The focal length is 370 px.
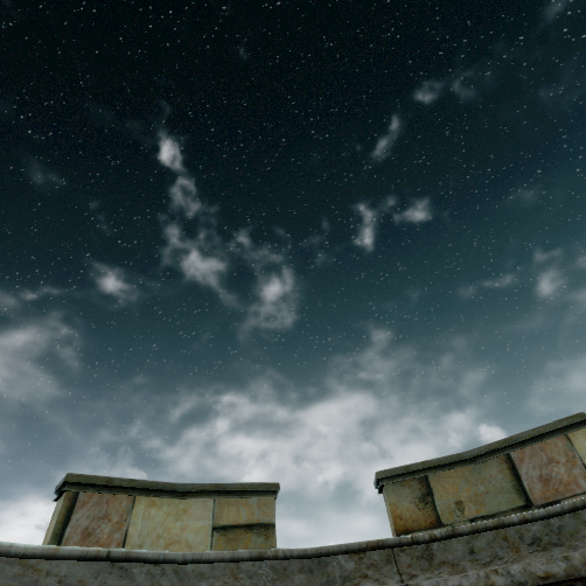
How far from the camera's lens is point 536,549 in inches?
50.8

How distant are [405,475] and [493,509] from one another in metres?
0.96

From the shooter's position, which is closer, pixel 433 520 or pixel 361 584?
pixel 361 584

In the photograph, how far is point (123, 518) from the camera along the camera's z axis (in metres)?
3.60

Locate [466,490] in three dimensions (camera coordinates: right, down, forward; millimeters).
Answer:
(1942, 2248, 3848)

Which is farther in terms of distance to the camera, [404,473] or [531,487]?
[404,473]

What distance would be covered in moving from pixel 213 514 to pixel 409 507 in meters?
2.17

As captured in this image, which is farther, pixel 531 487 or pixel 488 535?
pixel 531 487

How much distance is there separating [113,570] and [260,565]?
0.51 meters

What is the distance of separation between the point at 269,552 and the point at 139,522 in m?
2.96

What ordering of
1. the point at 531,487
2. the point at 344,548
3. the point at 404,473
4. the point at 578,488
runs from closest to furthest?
the point at 344,548, the point at 578,488, the point at 531,487, the point at 404,473

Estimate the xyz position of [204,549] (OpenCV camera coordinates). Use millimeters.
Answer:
(-882, 2633, 3622)

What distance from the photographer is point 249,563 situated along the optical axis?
135cm

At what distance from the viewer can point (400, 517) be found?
386 centimetres

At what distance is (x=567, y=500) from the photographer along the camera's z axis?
333cm

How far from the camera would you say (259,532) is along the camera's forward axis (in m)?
3.83

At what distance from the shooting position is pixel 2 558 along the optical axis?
108 cm

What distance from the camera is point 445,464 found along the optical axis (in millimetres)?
4079

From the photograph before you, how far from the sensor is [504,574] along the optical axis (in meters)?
1.20

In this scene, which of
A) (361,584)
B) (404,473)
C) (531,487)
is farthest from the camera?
(404,473)

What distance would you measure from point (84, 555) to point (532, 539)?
5.33 ft

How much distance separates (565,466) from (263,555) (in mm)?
3722

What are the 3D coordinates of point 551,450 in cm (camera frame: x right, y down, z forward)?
(278, 172, 367)
